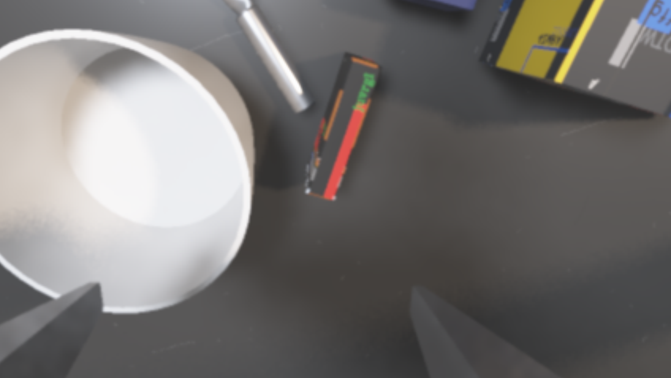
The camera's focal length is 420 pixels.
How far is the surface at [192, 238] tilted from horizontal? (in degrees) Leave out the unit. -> 83
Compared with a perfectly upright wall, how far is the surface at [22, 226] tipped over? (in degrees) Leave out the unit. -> 5
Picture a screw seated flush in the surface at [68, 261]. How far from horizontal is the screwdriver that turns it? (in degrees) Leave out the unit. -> 5
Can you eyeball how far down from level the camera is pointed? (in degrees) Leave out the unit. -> 67
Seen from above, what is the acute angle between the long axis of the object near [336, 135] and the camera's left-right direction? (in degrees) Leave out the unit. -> 71
